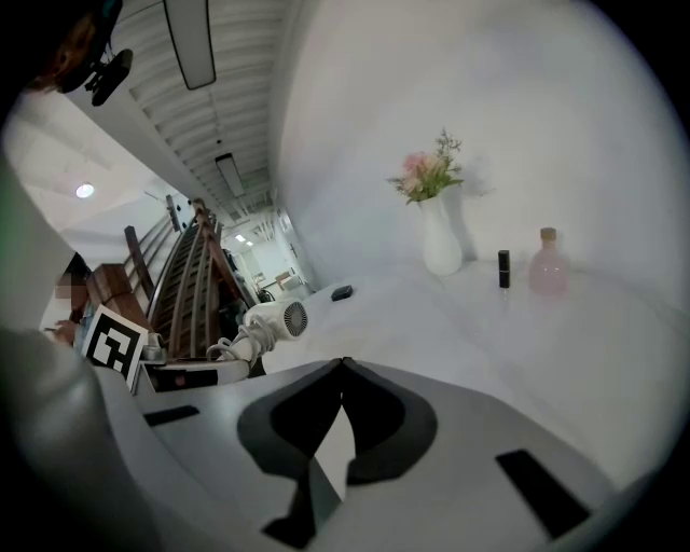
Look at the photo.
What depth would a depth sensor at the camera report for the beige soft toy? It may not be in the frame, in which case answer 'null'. null
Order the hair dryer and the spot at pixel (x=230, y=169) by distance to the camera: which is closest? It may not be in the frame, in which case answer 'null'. The hair dryer.
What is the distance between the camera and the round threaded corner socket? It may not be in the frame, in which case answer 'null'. null
